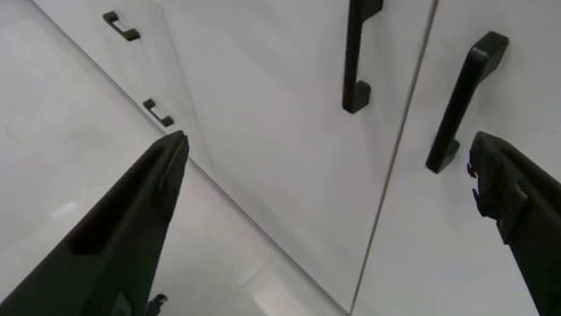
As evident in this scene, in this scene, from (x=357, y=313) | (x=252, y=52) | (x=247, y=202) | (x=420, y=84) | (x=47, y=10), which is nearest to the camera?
(x=420, y=84)

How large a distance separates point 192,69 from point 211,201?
1.358ft

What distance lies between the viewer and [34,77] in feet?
4.241

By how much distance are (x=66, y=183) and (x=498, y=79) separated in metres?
1.050

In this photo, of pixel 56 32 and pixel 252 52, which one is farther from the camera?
pixel 56 32

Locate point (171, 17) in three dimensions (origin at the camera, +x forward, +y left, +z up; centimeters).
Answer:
(52.4, 15.2, 19.6)

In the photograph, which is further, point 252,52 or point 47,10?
point 47,10

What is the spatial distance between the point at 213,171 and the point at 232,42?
46.9 cm

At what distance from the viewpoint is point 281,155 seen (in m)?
0.476

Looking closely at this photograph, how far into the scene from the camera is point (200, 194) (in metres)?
0.928

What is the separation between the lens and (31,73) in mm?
1309

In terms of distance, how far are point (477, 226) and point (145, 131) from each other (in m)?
0.985

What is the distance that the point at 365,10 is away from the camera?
0.708ft

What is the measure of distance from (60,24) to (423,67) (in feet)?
4.640

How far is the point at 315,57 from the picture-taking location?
30.1 centimetres

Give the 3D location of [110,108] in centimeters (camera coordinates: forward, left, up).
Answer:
(116.0, 51.5, 15.1)

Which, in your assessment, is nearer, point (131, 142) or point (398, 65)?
point (398, 65)

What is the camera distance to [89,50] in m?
1.175

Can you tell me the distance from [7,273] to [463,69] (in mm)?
1008

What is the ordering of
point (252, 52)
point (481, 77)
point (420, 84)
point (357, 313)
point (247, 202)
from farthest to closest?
point (247, 202), point (357, 313), point (252, 52), point (420, 84), point (481, 77)

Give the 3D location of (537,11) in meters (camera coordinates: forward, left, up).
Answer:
(0.150, -0.111, 0.063)

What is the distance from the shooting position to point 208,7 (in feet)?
1.336

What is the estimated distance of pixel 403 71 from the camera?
0.768ft
